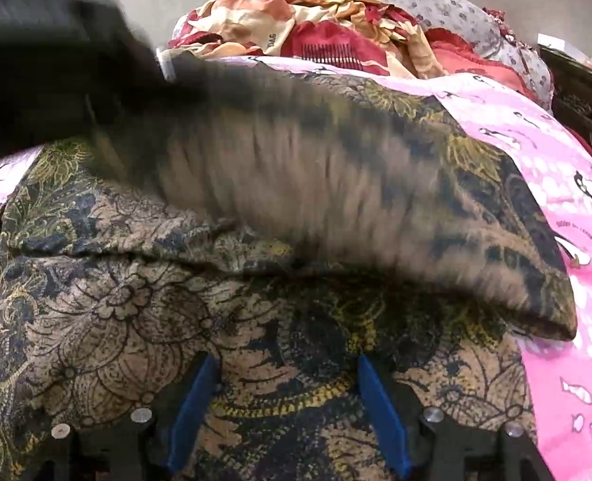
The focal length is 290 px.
Prompt: Can you tell me which is farther away, the spot at [68, 415] or the spot at [81, 295]?
Response: The spot at [81, 295].

Prompt: Give me the depth of the tan garment at [115, 300]. In cm, please.
Response: ~12.5 cm.

Prompt: By what amount is the spot at [52, 190] deeper than the spot at [412, 409] in cm?
Response: ~13.9 cm.

Prompt: If you measured from the camera, how much farther would the spot at [150, 277] be than the spot at [492, 360] in cm?
Response: ~4.0 cm.

Prompt: Q: distance between the spot at [265, 284] and the tan garment at [115, 300] in cm?
Response: ~7.8 cm.

Prompt: Need depth of the spot at [265, 284] from the camera. In cm, please.
Response: ~13.6 cm.

Prompt: If I drew a straight line from the spot at [68, 415] to the spot at [150, 277], how long would it be in cm?
Response: ~8.1 cm.

